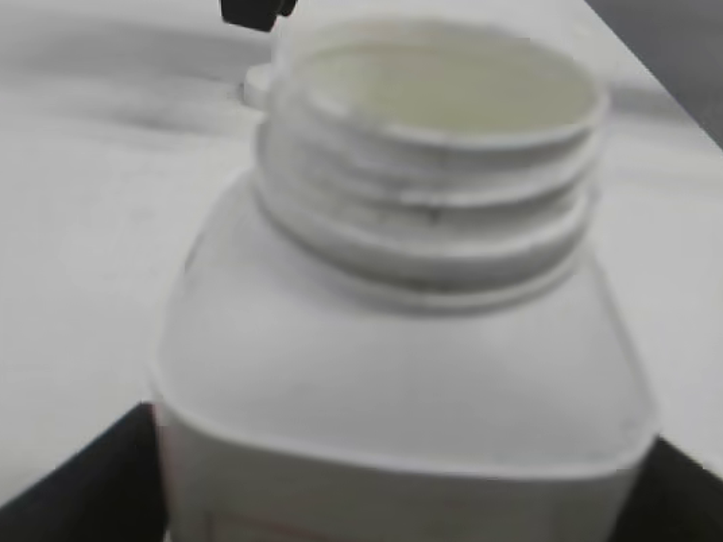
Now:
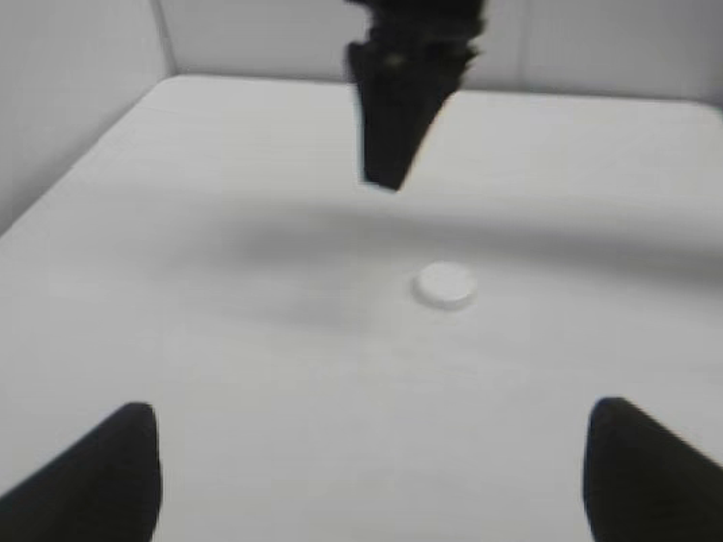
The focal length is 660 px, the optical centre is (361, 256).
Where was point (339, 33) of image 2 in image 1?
out of view
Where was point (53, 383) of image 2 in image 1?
out of view
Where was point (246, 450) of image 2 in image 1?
out of view
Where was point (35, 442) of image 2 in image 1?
out of view
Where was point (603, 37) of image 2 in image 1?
out of view
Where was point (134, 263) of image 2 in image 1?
out of view
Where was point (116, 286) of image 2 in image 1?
out of view
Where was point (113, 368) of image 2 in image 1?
out of view
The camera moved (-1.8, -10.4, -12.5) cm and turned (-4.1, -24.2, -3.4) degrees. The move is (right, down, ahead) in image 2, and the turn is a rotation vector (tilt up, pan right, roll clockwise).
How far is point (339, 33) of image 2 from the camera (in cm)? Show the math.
In image 1: out of view, so can't triangulate
Estimated depth ≈ 76.0 cm
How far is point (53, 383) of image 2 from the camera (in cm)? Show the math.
In image 1: out of view, so can't triangulate
Estimated depth ≈ 43.8 cm
